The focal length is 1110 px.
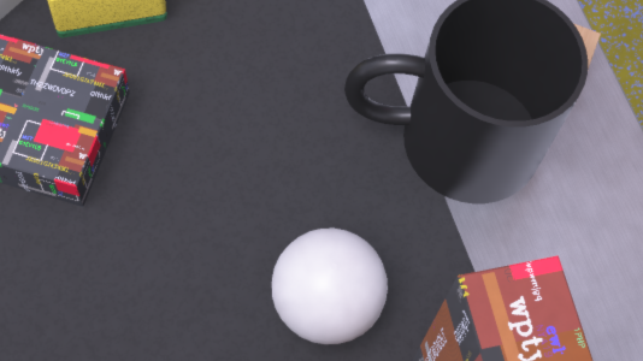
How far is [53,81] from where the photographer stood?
1.908 feet

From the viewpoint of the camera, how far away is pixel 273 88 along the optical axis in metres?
0.62

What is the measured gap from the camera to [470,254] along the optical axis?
58.8 centimetres

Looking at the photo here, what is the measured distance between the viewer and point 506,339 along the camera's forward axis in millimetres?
382

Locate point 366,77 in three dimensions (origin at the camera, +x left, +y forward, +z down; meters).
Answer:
(-0.022, 0.548, -0.051)

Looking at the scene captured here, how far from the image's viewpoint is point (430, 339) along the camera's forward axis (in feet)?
1.49

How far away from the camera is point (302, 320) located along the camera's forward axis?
52.4 centimetres

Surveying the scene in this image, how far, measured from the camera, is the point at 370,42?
63.6 cm

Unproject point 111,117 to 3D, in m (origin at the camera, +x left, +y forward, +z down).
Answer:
(0.111, 0.588, -0.033)

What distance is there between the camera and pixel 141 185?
591 mm
